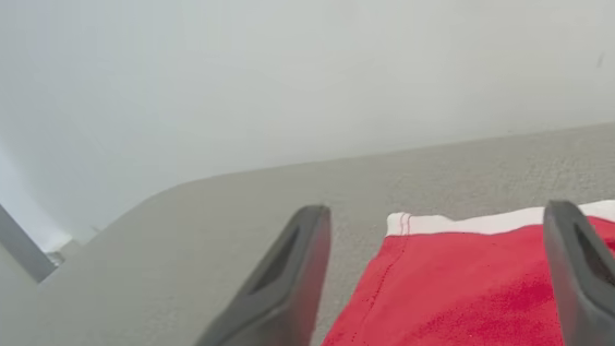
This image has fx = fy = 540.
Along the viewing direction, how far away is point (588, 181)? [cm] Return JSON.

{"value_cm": 34.4}

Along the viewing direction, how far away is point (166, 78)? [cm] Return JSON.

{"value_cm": 89.9}

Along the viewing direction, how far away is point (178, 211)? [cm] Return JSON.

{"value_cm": 63.8}

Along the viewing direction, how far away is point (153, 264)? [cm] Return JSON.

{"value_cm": 53.5}

